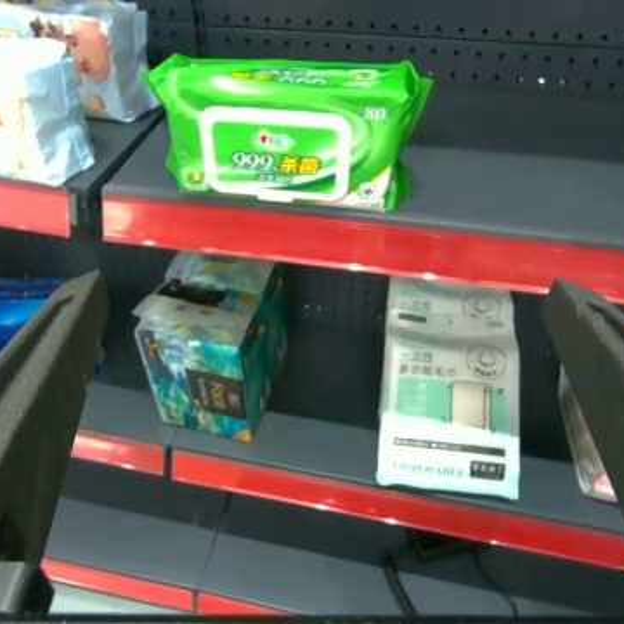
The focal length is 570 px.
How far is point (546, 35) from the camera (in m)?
0.592
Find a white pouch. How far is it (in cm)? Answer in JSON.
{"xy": [451, 385], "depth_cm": 70.8}
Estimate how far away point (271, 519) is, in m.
1.010
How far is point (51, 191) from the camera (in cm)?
48.6
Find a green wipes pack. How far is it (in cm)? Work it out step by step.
Location: (286, 132)
Endpoints: (169, 132), (410, 136)
Size in pixels = sqrt((410 - 169)^2 + (136 - 132)^2) = 241 px
True size ≈ 18.1 cm
Distance from the camera = focal length * true size / size in pixels = 570 * 18.1 / 241 = 42.8 cm
